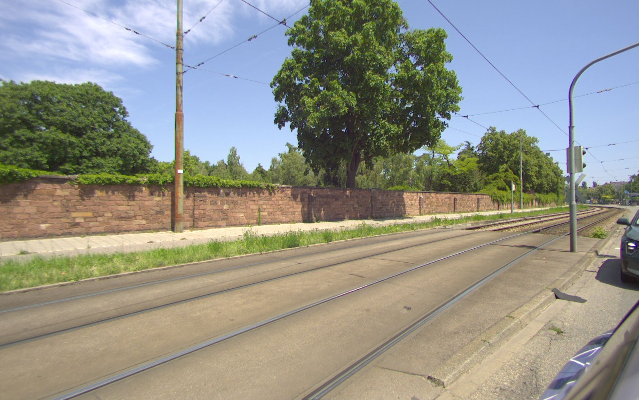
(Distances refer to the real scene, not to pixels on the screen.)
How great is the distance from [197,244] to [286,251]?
8.39ft

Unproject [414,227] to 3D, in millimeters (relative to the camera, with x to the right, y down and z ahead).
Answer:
(4717, 1415, 15651)

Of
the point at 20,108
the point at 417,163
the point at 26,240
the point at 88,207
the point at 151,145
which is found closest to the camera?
the point at 26,240

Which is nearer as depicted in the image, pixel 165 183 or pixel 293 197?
pixel 165 183

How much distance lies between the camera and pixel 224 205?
15142 mm

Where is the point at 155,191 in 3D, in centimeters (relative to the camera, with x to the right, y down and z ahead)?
(-630, -19, 1300)

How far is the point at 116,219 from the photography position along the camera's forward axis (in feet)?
39.5

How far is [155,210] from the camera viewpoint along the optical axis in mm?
12993

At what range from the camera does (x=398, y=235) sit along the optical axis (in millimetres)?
13530

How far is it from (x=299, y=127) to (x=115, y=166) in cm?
3392

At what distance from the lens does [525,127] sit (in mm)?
77861

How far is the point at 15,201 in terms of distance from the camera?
1011 centimetres

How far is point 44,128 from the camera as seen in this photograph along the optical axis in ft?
144

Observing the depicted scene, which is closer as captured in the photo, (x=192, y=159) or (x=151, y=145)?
(x=151, y=145)

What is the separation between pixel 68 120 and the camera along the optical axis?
40.1 m

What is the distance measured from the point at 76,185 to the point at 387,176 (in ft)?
189

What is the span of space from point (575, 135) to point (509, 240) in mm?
3956

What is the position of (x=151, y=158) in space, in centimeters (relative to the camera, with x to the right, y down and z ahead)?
(-2647, -591, 5329)

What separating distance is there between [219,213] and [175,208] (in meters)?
2.35

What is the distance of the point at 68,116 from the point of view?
133 feet

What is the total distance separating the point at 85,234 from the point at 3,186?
8.39 ft

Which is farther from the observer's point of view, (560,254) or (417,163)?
(417,163)

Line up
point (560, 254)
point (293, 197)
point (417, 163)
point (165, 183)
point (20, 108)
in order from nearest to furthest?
point (560, 254) → point (165, 183) → point (293, 197) → point (20, 108) → point (417, 163)
